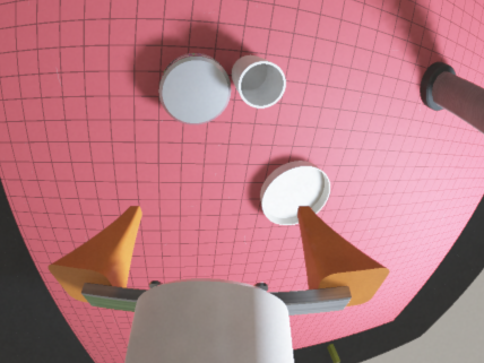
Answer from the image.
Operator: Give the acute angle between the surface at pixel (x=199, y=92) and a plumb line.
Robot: 90°
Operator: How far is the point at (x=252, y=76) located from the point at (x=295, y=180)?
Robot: 7in
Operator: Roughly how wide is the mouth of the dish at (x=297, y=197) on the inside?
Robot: 5in
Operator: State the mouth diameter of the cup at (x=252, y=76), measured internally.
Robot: 2in
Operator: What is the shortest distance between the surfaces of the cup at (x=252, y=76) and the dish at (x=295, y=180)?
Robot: 5in
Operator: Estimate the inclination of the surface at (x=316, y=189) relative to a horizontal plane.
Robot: 1°
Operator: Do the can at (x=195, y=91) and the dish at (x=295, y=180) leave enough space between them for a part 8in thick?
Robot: No
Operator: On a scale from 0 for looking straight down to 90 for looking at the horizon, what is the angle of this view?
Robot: 37°
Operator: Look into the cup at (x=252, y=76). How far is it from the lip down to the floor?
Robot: 2in
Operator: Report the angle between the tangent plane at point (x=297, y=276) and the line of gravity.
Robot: 90°
